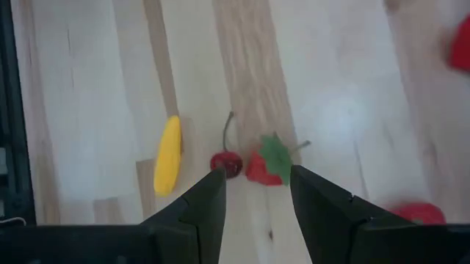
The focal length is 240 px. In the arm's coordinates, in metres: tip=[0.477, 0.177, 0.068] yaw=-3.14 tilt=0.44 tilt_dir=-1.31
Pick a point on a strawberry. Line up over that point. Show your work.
Strawberry: pixel (268, 165)
Spot straight below the gripper: (260, 165)
Offset right in the picture: about 0.005 m
Offset up in the picture: about 0.001 m
Picture right, in the arm's axes = (cos(yaw), sin(yaw)) = (cos(-3.14), sin(-3.14)) = (-1.000, -0.002)
Picture up, in the arm's axes = (-sin(yaw), cos(yaw)) = (0.002, -1.000)
Move = offset right * picture right + offset up * picture up = 0.005 * (-1.000, -0.002) + 0.001 * (0.002, -1.000) = (-0.005, -0.001) m
Target = tip + move = (0.477, 0.177) + (-0.005, -0.001) = (0.472, 0.176) m
Length of the move = sqrt((-0.005)^2 + (-0.001)^2) = 0.005 m
Lined up before the move (within 0.02 m)? 0.005 < 0.02, so yes
